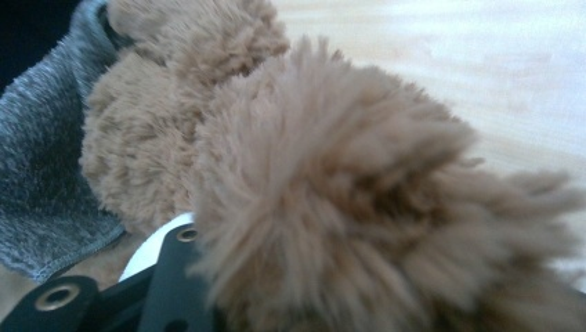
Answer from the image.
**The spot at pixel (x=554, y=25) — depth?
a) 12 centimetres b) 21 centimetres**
b) 21 centimetres

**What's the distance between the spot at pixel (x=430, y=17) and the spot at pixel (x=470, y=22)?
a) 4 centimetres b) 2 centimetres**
a) 4 centimetres

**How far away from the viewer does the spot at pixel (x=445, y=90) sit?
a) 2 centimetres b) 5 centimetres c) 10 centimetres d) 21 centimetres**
d) 21 centimetres

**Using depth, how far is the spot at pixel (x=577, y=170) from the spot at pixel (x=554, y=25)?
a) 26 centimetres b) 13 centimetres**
b) 13 centimetres

